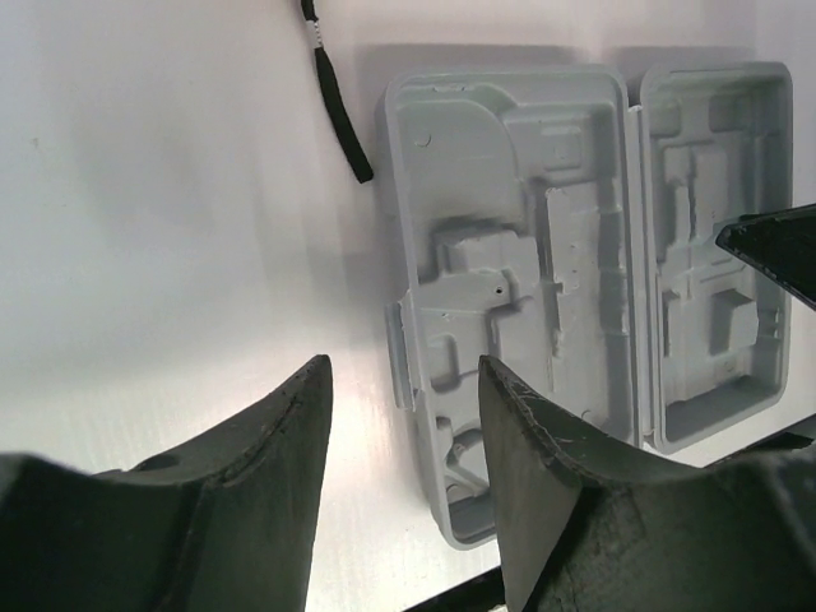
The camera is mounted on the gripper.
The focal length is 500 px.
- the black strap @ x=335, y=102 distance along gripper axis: 4 in
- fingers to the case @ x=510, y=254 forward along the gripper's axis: 3 in
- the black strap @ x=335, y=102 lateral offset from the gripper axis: left 1 in
